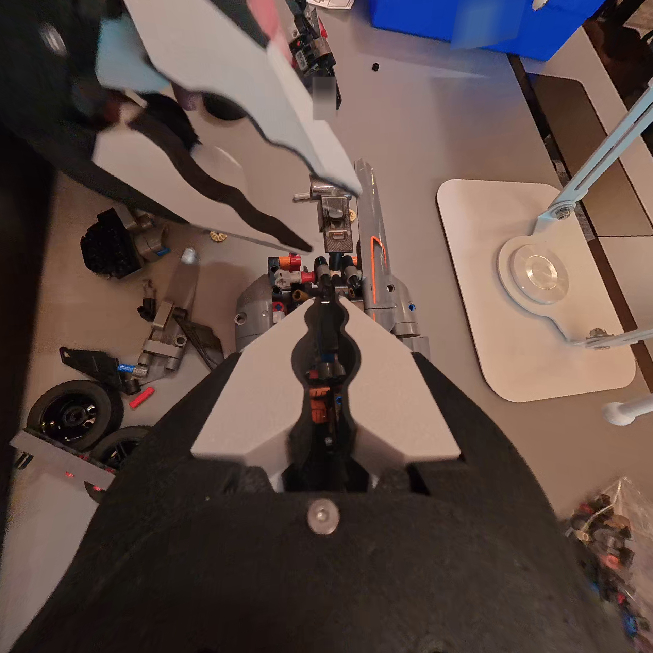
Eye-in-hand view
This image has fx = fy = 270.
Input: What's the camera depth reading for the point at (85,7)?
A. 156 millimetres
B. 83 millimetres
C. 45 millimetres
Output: B.
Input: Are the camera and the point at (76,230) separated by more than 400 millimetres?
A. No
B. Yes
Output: A.
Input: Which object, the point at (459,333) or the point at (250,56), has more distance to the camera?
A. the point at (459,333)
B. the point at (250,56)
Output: A.
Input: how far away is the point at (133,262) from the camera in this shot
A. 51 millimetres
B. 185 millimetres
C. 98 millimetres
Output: B.
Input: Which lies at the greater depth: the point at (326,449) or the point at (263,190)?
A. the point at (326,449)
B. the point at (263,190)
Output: B.
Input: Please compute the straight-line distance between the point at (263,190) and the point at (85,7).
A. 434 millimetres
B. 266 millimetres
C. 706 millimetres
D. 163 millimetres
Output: D.
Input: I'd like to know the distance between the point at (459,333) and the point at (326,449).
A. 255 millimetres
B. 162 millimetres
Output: B.
